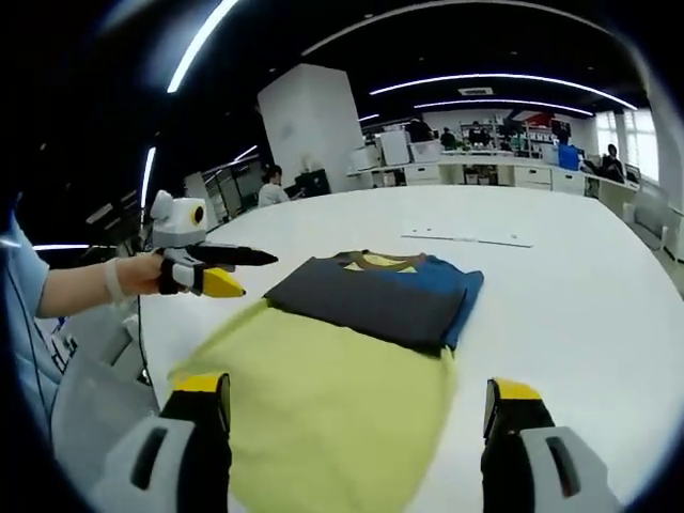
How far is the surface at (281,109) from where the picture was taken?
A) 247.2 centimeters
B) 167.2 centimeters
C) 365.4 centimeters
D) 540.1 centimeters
A
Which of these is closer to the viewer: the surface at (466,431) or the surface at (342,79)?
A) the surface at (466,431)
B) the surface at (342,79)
A
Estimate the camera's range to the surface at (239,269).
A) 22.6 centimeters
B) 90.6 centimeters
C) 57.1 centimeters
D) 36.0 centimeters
C
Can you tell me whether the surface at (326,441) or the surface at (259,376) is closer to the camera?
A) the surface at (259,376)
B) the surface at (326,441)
B
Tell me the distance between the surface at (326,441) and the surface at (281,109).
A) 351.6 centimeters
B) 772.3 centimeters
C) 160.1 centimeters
A
